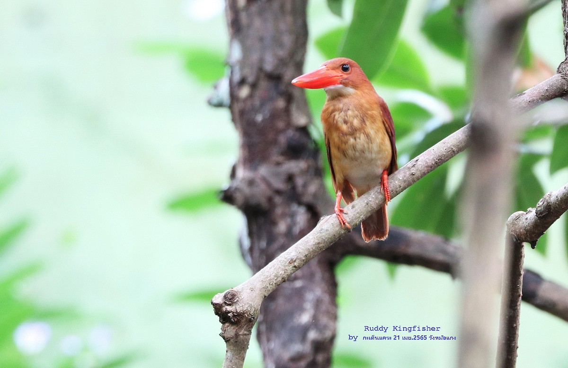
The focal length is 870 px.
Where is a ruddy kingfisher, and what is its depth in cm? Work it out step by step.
Location: (355, 137)
Edges: (338, 57), (378, 240)
Size in pixels = √((378 − 338)² + (240 − 57)²) = 187 px
Real size ≈ 17.0 cm
Distance from the camera = focal length × real size ÷ size in pixels = 870 × 17.0 ÷ 187 = 79.1 cm
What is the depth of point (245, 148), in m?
0.984
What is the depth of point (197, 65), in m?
1.159
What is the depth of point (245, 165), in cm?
98.2
